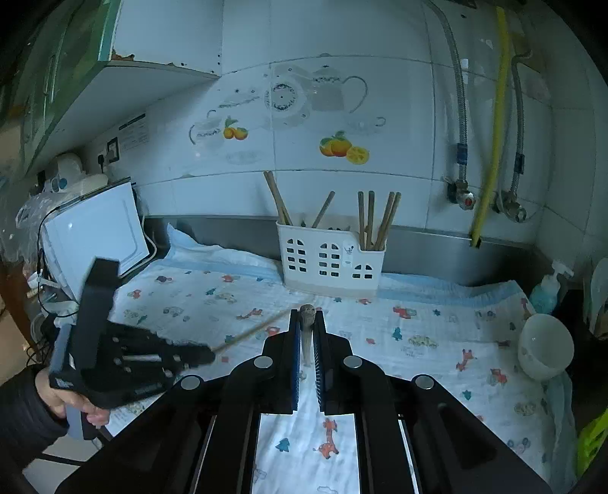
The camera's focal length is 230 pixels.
<question>How far back from the lens is the point at (437, 330) (millimetres)?</question>
<answer>342</answer>
<question>How far back from the lens is the point at (323, 226) (millimetres)?</question>
<answer>446</answer>
<question>How far back from the lens is the point at (385, 73) (millimetres)?</question>
<answer>321</answer>
<question>How far back from the lens is the point at (364, 289) (millimetres)?</question>
<answer>428</answer>
<question>How far back from the lens is the point at (239, 185) (millimetres)?</question>
<answer>519</answer>
<question>How far back from the lens is the point at (446, 120) (millimetres)?</question>
<answer>330</answer>
